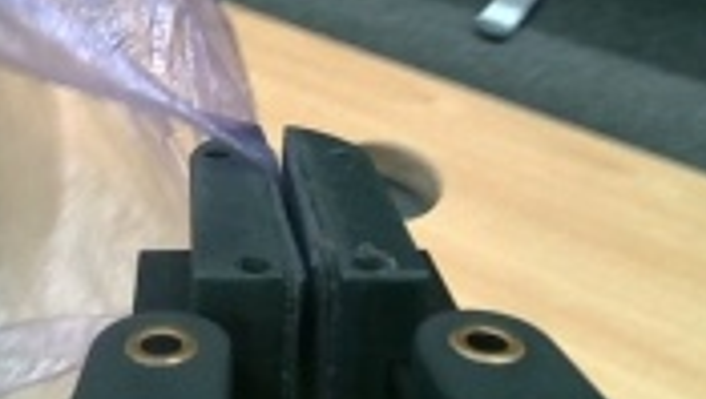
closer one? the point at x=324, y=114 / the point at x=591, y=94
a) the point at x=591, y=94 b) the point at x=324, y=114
b)
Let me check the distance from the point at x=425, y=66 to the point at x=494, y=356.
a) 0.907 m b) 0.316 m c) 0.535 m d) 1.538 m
d)
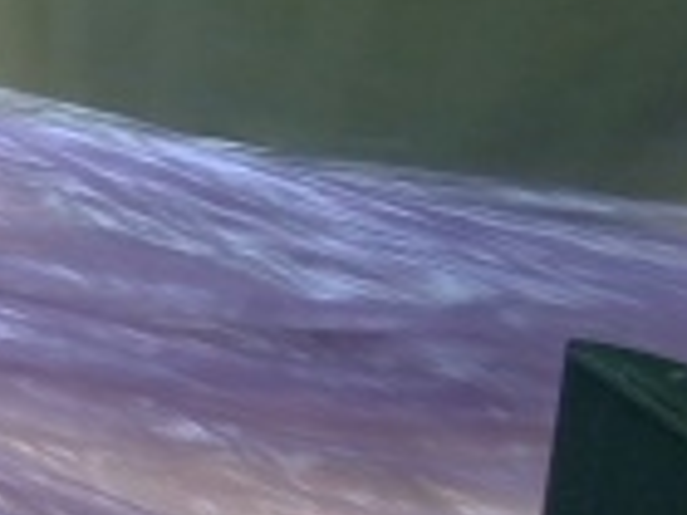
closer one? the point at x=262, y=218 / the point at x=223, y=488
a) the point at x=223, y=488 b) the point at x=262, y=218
a)
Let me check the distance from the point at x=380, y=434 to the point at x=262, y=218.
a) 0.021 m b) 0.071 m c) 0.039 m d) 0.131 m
c)
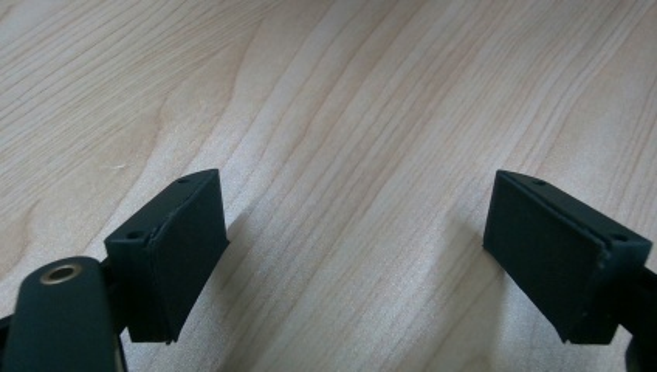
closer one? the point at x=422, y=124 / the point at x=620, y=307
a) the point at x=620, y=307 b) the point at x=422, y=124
a)
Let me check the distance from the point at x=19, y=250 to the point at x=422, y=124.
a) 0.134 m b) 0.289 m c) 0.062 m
a)
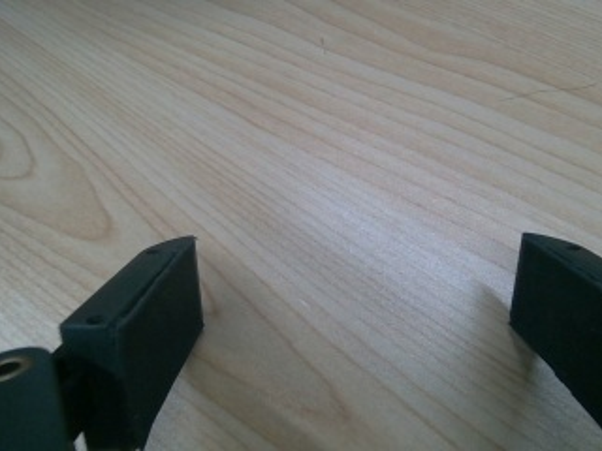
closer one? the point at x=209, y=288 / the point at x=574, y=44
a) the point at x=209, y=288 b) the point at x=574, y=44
a)
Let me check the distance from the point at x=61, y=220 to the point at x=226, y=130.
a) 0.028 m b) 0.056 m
b)
